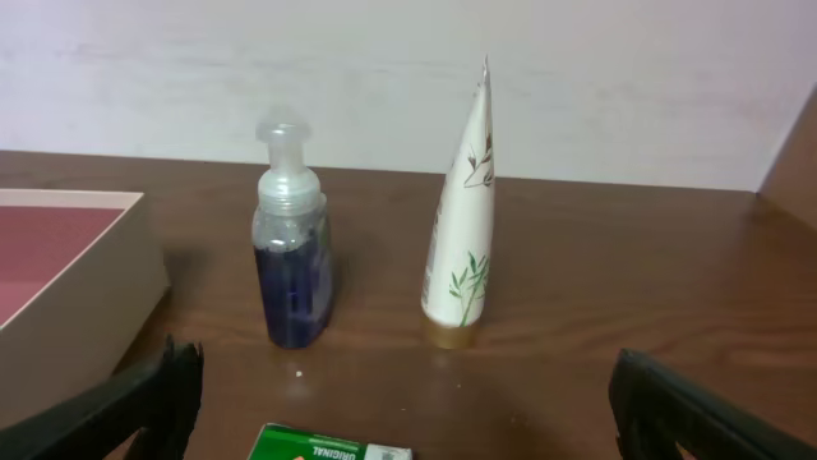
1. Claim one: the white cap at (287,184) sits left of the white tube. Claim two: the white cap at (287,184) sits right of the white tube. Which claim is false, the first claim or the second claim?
the second claim
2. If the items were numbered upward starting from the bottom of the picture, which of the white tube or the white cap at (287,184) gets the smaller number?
the white tube
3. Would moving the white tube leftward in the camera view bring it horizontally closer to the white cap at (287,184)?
yes
